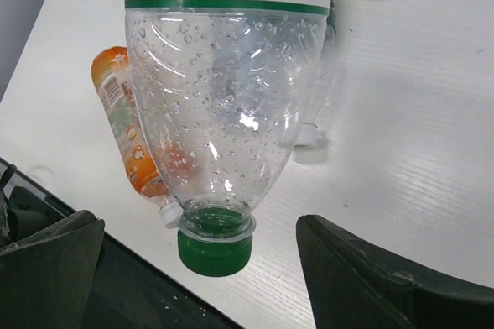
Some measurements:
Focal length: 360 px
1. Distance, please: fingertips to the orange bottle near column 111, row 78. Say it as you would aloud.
Thirty centimetres
